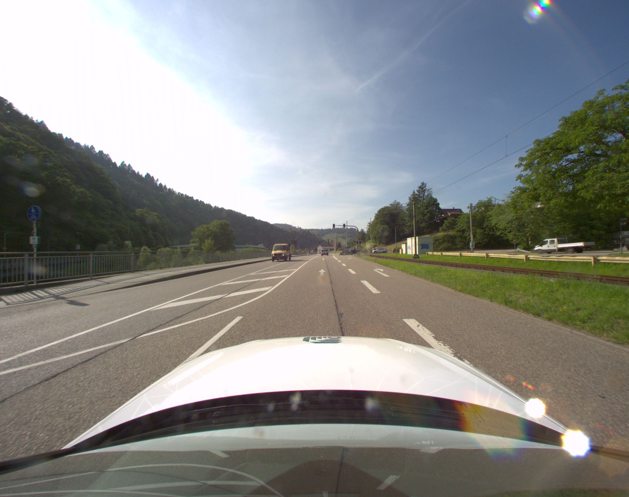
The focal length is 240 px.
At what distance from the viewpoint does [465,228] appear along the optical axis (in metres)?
72.6

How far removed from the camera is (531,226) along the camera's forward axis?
4046cm

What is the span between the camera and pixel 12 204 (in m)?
53.8

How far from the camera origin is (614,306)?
392cm

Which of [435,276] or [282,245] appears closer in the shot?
[435,276]

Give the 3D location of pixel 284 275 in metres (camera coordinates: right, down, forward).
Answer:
(-1.91, 1.56, 13.16)

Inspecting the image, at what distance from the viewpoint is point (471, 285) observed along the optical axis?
7.09 meters

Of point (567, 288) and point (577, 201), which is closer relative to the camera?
point (567, 288)

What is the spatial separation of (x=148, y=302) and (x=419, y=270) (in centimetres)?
1044

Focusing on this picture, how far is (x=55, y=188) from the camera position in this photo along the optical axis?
195 ft

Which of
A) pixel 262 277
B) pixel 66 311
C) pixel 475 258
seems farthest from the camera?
pixel 475 258

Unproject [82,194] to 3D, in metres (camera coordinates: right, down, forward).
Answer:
(-77.94, -17.19, 77.48)

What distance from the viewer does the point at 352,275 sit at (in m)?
12.7

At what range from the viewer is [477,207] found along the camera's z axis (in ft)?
231

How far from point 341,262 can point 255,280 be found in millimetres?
13387

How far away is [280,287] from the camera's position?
8.98 meters

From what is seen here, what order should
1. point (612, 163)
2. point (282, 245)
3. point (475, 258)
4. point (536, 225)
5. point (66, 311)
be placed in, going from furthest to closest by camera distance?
1. point (536, 225)
2. point (282, 245)
3. point (475, 258)
4. point (612, 163)
5. point (66, 311)

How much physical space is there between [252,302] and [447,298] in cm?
548

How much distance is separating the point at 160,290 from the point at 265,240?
3728 cm

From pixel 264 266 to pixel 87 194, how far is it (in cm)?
9413

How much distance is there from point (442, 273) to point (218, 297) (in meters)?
8.64

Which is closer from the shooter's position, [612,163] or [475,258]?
[612,163]

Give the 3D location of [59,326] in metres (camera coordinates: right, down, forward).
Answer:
(-5.25, 1.58, 4.76)
